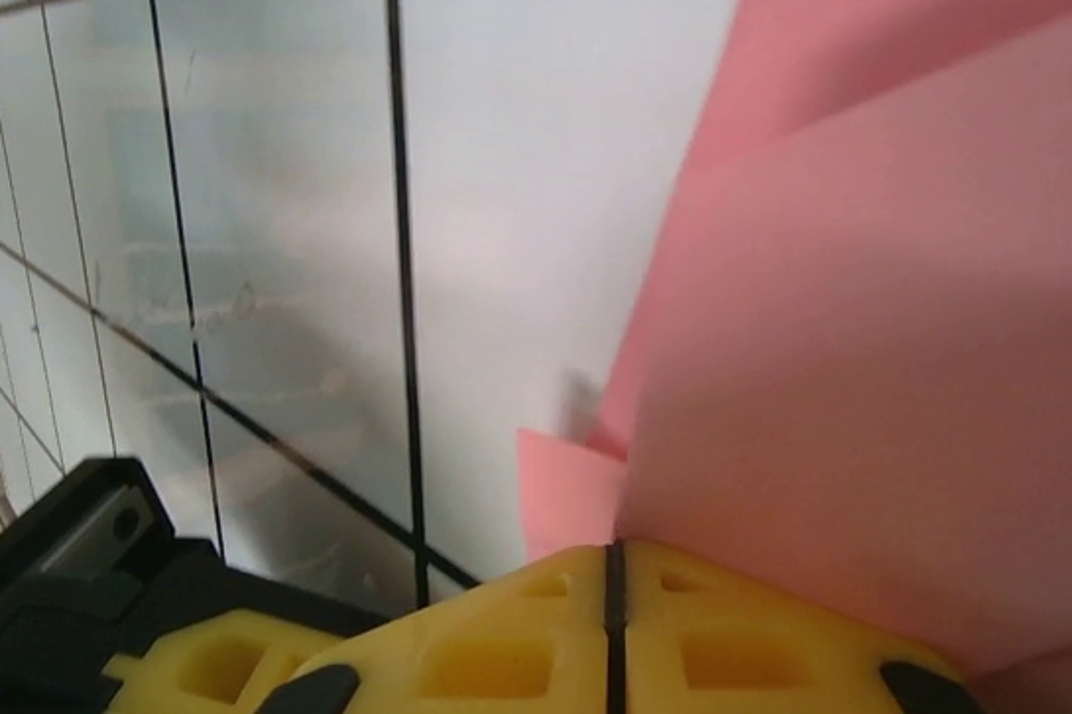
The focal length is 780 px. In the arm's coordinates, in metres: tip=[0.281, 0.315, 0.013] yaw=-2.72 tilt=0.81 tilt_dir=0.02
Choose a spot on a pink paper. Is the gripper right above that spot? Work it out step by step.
Pink paper: at (937, 406)
Where the gripper would land: (634, 575)
Offset right in the picture ≈ 0.036 m
Offset up in the picture ≈ 0.029 m
Picture right, in the arm's axes = (cos(yaw), sin(yaw)) = (cos(-2.72), sin(-2.72)) = (-0.912, -0.409)
Picture up, in the arm's axes = (-sin(yaw), cos(yaw)) = (0.409, -0.912)
Move = offset right * picture right + offset up * picture up = 0.036 * (-0.912, -0.409) + 0.029 * (0.409, -0.912) = (-0.021, -0.041) m
Goal = tip + move = (0.281, 0.315) + (-0.021, -0.041) = (0.260, 0.274) m
Length of the move = sqrt((-0.021)^2 + (-0.041)^2) = 0.046 m
Lined up (within 0.02 m)? 0.046 >= 0.02, so no
